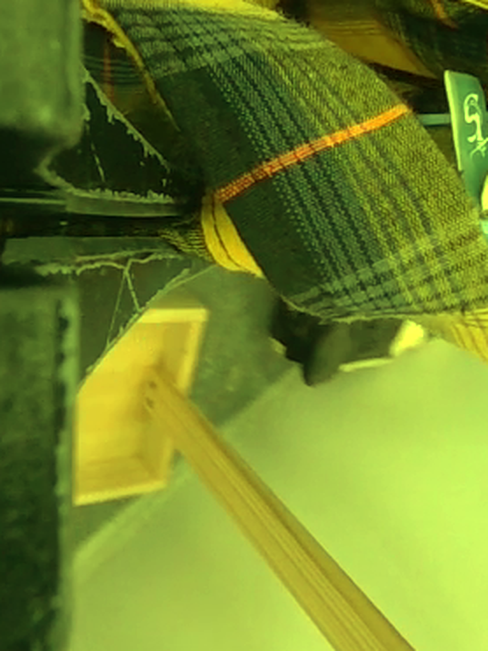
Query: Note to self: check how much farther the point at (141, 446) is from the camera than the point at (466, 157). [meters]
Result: The depth of the point at (141, 446) exceeds that of the point at (466, 157) by 0.678 m.
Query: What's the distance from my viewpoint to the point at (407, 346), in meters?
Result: The estimated depth of the point at (407, 346) from the camera is 0.807 m.
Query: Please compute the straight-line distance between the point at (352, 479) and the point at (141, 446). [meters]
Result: Taking depth into account, the point at (352, 479) and the point at (141, 446) are 0.253 m apart.
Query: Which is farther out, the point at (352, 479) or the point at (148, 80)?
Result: As for the point at (352, 479) and the point at (148, 80), the farther away is the point at (352, 479).
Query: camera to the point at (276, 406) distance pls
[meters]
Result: The distance between the camera and the point at (276, 406) comes out to 0.913 m.
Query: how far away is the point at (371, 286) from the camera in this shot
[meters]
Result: The distance from the camera to the point at (371, 286) is 0.107 m.
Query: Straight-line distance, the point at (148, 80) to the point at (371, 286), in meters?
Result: The segment joining the point at (148, 80) and the point at (371, 286) has a length of 0.050 m.
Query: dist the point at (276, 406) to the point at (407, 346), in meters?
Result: distance from the point at (276, 406) to the point at (407, 346) is roughly 0.200 m
